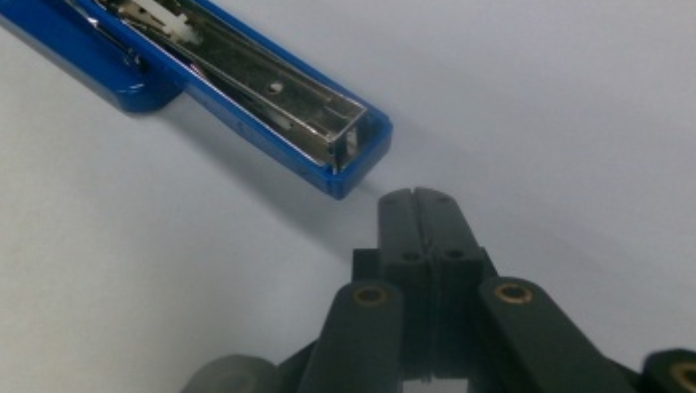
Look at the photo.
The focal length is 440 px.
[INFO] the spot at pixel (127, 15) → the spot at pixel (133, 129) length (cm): 4
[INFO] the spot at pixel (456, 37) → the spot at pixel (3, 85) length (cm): 17
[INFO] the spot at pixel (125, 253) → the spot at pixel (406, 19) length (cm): 13
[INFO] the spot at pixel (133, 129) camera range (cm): 15
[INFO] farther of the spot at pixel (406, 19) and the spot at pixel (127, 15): spot at pixel (406, 19)
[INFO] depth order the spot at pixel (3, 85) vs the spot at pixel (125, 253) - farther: spot at pixel (3, 85)
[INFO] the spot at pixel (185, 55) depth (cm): 13
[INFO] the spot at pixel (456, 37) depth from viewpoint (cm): 17
